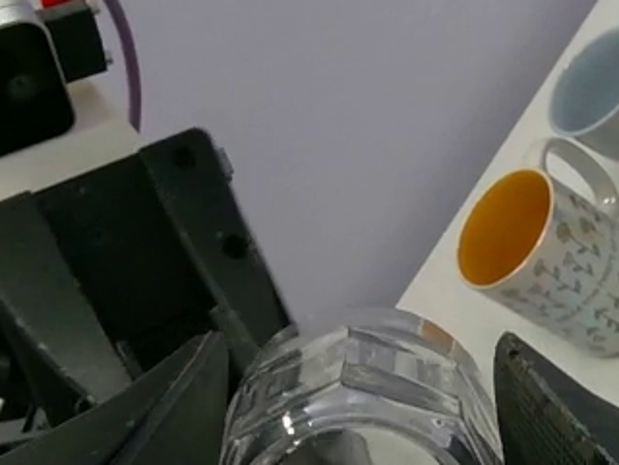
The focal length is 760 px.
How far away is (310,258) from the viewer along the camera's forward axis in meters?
0.795

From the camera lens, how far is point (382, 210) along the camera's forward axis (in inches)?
31.27

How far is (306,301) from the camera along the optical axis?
81.0cm

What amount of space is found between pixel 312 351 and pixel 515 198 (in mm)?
383

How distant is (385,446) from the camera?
0.114 m

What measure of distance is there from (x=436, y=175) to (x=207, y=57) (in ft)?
0.858

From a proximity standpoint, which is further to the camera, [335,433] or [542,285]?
[542,285]

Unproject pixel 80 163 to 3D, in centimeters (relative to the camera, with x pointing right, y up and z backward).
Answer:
(-6.8, 2.0, -23.3)

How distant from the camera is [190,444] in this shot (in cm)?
11.6

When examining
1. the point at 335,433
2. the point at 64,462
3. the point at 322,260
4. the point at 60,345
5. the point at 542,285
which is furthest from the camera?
the point at 322,260

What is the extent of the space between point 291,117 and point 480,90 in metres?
0.199

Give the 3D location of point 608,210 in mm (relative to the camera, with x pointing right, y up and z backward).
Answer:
(214, 16, -531)

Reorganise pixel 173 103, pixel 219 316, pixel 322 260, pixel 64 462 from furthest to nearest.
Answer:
pixel 322 260, pixel 173 103, pixel 219 316, pixel 64 462

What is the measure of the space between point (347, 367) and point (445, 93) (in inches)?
26.42

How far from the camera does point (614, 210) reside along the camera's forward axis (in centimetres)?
52.9

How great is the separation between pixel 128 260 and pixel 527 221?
33.2 cm

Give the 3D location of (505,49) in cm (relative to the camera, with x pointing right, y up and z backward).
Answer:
(20.0, 18.6, -76.3)

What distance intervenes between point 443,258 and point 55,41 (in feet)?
1.824

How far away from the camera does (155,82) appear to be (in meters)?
0.701

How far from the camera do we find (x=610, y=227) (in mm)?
467

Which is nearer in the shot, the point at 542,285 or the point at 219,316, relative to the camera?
the point at 219,316

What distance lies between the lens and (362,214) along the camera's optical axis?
79.0 centimetres

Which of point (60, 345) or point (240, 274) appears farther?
point (240, 274)
